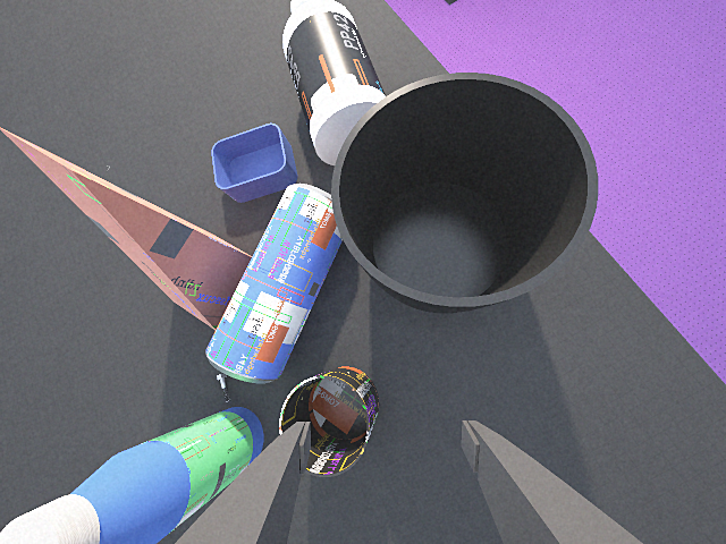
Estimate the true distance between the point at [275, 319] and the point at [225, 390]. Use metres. 0.089
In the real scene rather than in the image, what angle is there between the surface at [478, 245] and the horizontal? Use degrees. 0
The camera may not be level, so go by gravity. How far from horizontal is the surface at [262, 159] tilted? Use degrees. 0
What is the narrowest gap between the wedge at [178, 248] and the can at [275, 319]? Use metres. 0.015
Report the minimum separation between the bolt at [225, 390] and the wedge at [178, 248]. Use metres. 0.034
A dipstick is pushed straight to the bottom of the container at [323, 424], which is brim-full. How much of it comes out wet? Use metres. 0.051
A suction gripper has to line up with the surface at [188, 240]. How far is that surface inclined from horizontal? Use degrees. 90
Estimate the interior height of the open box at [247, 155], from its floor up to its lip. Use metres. 0.023
